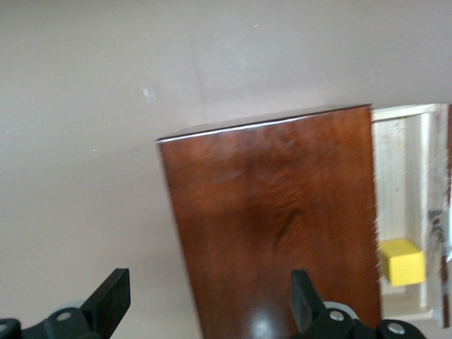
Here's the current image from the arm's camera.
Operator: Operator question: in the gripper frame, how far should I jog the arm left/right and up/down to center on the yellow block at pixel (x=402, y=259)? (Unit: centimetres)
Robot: Right 28.7 cm, down 9.9 cm.
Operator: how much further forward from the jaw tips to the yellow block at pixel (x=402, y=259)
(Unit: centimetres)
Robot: About 25.9 cm.
